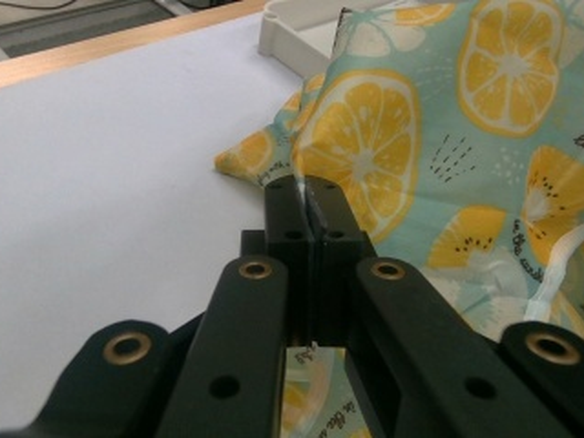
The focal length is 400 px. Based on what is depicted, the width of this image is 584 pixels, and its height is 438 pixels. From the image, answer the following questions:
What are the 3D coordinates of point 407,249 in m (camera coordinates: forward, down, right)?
(0.155, 0.012, 0.044)

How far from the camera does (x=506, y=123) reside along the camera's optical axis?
5.95 inches

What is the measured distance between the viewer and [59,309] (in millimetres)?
201

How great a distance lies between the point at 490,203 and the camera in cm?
15.5

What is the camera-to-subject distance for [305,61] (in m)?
0.372

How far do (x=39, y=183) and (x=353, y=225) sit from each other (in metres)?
0.236

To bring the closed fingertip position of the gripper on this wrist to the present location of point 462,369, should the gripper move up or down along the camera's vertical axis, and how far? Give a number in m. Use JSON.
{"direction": "down", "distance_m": 0.018}

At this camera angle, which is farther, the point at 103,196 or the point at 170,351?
the point at 103,196

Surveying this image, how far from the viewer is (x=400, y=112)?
14.2cm

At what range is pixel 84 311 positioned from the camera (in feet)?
0.669

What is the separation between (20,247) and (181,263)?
0.297 ft

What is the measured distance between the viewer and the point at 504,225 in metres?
0.154

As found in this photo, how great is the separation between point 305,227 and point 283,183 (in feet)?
0.110

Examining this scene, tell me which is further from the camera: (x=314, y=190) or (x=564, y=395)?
(x=314, y=190)

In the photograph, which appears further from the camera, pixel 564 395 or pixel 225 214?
pixel 225 214

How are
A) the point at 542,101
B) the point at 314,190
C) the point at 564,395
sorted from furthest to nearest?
the point at 542,101 → the point at 314,190 → the point at 564,395

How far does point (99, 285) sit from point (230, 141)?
151mm

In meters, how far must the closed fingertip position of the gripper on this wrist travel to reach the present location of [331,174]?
0.035

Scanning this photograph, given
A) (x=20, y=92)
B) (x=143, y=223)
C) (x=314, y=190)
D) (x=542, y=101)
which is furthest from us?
(x=20, y=92)

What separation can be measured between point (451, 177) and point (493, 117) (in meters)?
0.026

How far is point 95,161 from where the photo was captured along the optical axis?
267mm

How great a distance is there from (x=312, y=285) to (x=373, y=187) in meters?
0.070

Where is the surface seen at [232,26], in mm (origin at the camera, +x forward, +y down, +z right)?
(425, -209, -65)

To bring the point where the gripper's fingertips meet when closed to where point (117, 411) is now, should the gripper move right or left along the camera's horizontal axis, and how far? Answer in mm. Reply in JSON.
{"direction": "left", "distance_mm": 26}

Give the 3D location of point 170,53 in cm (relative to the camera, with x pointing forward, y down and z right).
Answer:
(36.7, -15.6, -11.5)

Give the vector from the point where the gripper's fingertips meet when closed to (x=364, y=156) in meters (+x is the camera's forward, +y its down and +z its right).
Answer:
(0.033, -0.025, 0.022)

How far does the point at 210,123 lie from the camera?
1.049 feet
